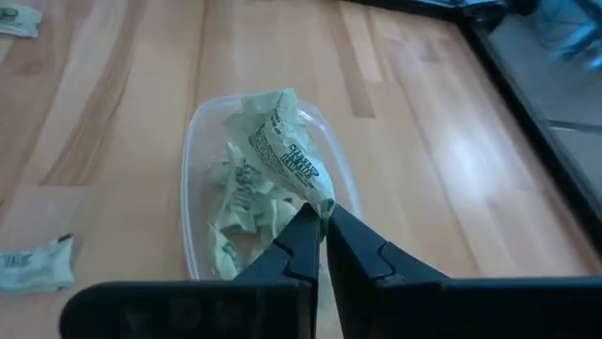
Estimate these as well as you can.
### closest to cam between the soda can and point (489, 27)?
This photo doesn't show any soda can.

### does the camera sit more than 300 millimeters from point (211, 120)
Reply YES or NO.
NO

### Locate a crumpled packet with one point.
(315, 193)

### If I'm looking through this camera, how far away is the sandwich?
I can't see the sandwich here.

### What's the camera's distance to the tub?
The tub sits about 235 millimeters away.

